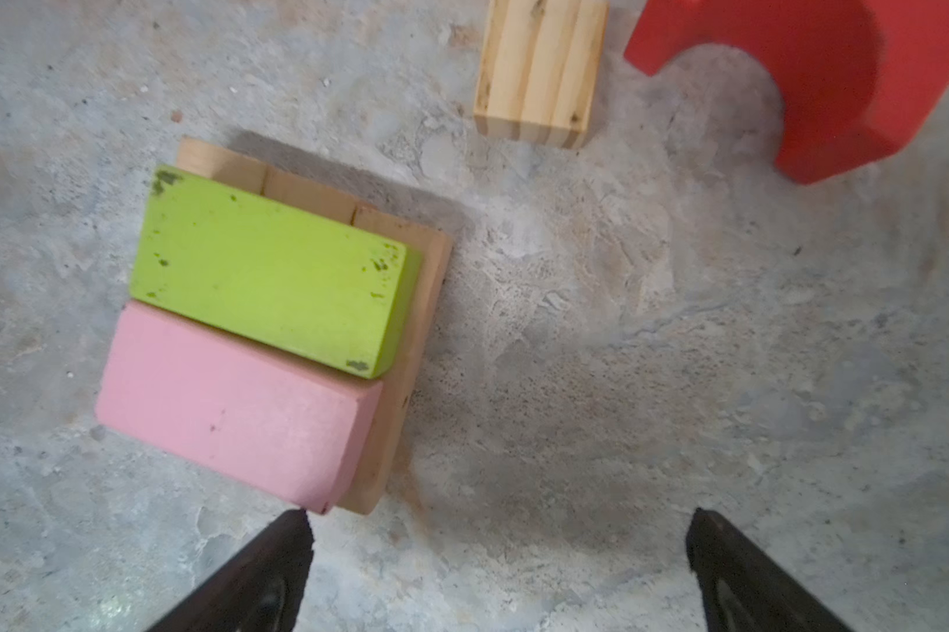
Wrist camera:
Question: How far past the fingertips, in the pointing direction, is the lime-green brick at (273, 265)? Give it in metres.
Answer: 0.022m.

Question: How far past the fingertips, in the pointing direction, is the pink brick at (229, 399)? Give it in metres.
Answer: 0.012m.

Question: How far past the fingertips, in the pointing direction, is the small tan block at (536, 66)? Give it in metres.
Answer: 0.050m.

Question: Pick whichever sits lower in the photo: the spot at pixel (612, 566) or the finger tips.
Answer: The spot at pixel (612, 566).

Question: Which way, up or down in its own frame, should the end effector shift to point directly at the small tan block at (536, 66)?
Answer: Up.

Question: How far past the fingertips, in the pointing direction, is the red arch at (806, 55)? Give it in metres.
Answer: 0.048m.

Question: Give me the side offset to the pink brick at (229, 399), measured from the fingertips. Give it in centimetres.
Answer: 6.1cm left.

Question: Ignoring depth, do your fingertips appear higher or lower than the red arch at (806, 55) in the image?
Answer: Lower.

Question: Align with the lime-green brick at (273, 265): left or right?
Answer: Left.

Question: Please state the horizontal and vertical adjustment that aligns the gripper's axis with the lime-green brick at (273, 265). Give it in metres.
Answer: 0.049m left, 0.056m up.

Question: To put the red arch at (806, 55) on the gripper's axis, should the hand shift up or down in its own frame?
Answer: Up.

